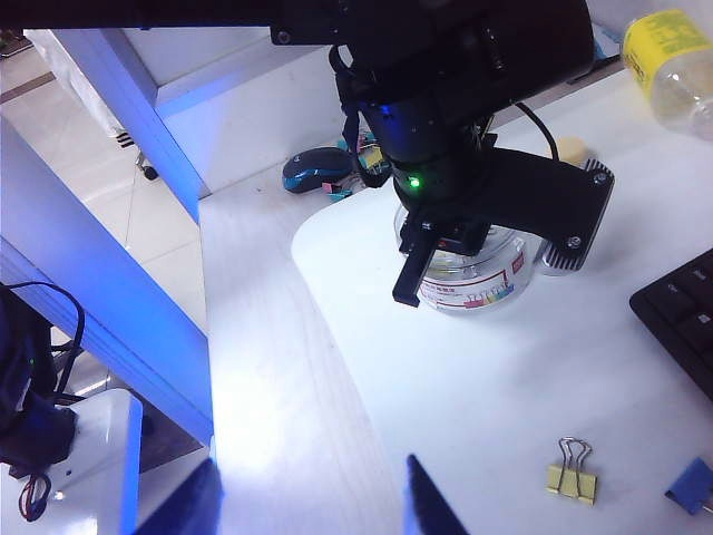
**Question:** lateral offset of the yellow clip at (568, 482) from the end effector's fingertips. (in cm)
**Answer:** 12.6 right

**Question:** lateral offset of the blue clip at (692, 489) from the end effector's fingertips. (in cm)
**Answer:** 18.2 right

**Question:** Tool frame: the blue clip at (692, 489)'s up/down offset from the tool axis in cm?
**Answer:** 16.1 down

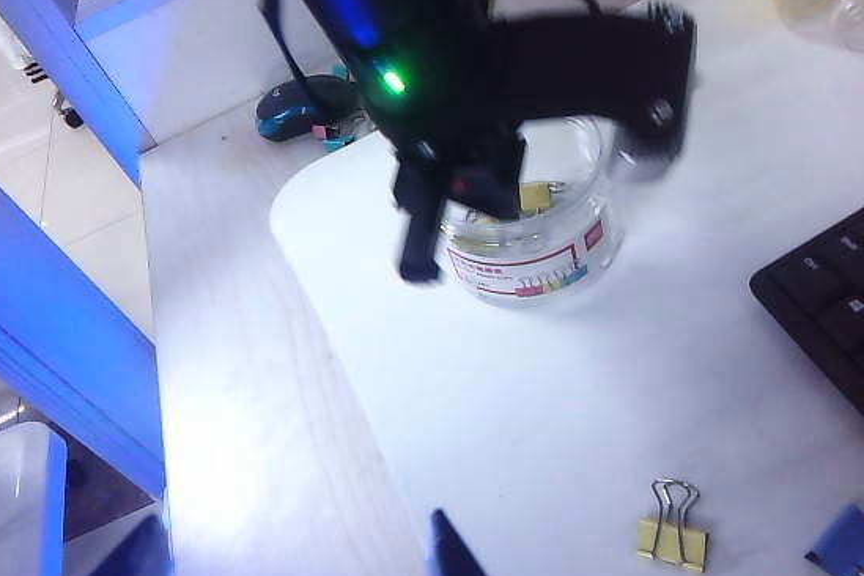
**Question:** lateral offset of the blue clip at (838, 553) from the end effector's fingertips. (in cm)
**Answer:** 18.2 right

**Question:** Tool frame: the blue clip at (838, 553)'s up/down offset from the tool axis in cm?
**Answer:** 15.6 down

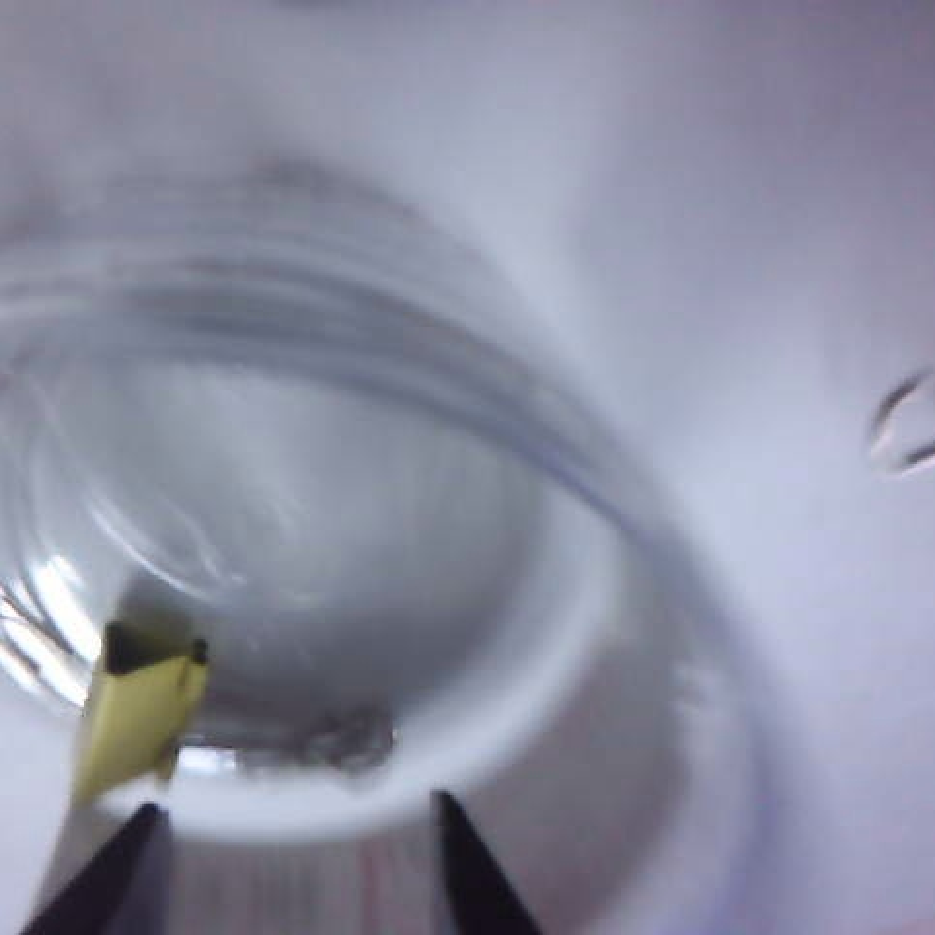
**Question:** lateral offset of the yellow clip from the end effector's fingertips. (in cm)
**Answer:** 2.6 left

